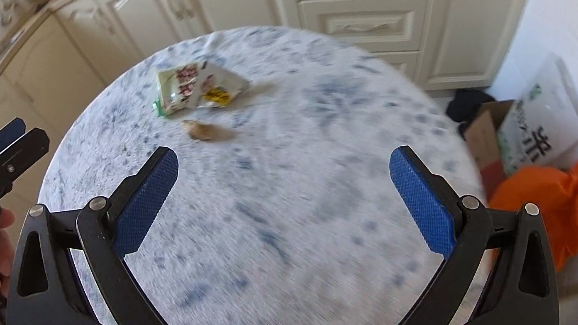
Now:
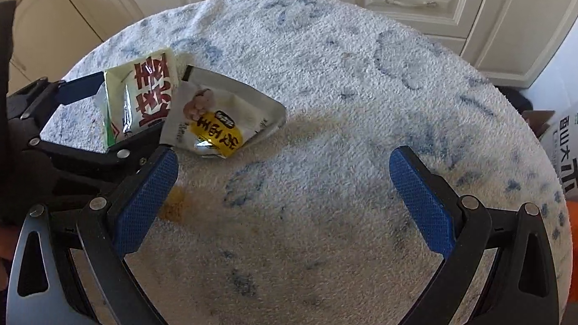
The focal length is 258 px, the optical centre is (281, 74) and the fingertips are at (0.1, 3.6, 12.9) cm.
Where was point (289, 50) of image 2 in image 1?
[272, 69]
